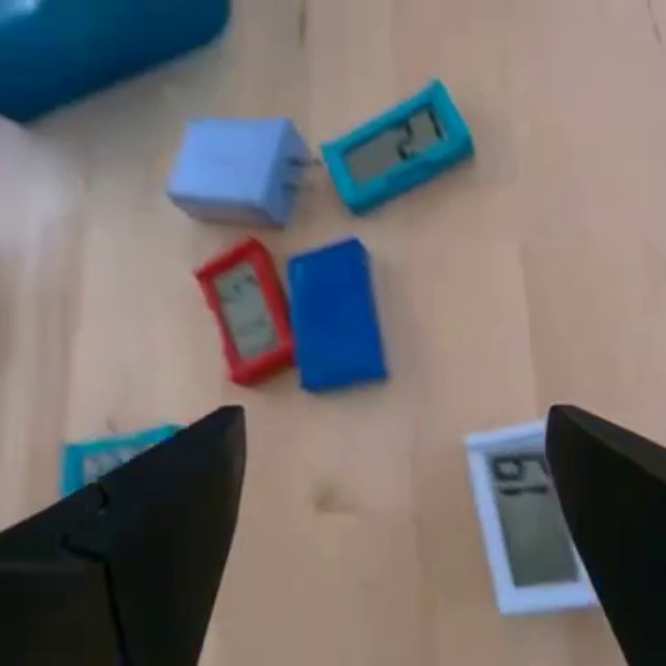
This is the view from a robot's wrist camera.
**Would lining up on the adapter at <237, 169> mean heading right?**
no

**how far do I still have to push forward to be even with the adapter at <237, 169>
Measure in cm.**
Estimated 19.4 centimeters.

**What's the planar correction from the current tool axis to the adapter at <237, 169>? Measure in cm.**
Move the gripper 6.3 centimeters to the left and 2.7 centimeters up.

